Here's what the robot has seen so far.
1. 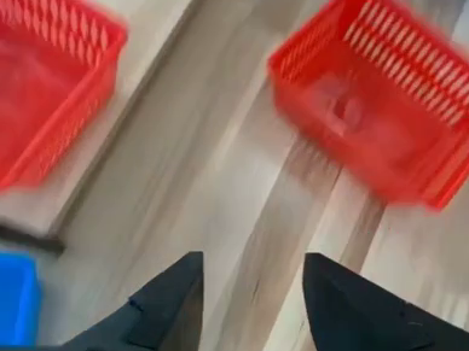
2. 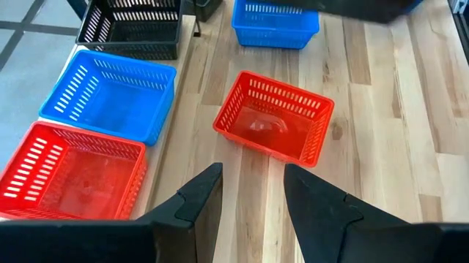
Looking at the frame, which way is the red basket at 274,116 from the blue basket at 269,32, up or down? Down.
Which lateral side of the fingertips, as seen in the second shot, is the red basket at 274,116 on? Right.
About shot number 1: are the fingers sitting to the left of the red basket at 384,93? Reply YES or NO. YES.
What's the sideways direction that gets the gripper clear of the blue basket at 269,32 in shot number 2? Left.
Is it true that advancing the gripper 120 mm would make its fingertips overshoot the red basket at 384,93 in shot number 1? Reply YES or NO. NO.
